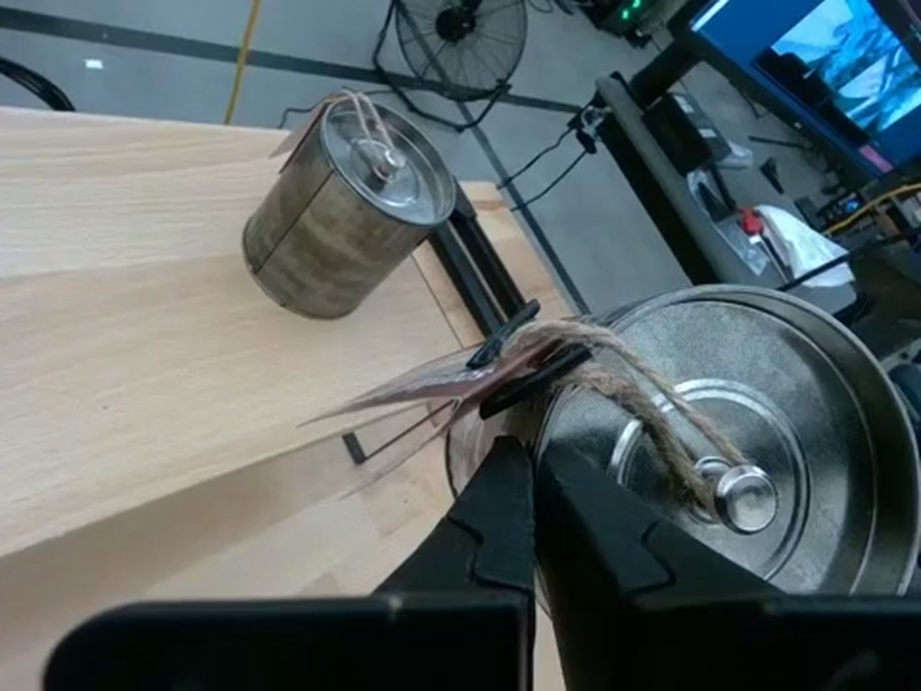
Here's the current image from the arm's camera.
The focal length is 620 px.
Set the gripper width for the squat silvery metal cylinder holder @ (359,198): how wide is it in m? Answer: 0.070 meters
Sanity check: how long is the squat silvery metal cylinder holder @ (359,198) really in m? Answer: 0.115 meters
